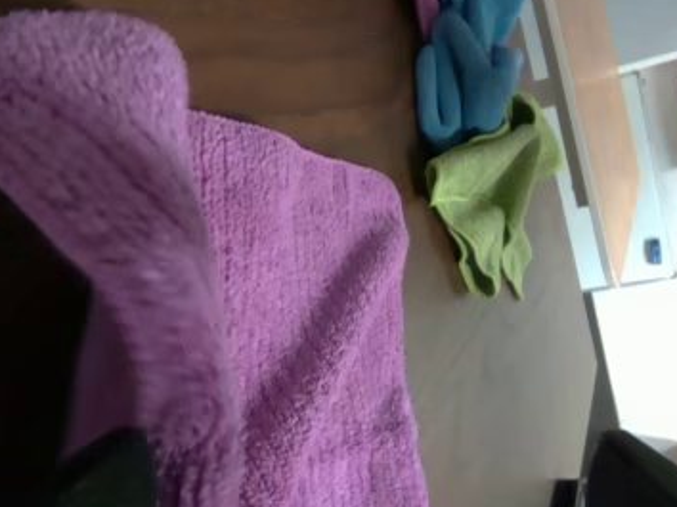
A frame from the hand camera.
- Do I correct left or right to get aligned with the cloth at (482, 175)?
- Right
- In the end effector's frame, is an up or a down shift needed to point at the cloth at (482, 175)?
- Down
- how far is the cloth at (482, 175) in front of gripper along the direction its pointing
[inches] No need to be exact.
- Approx. 14 inches
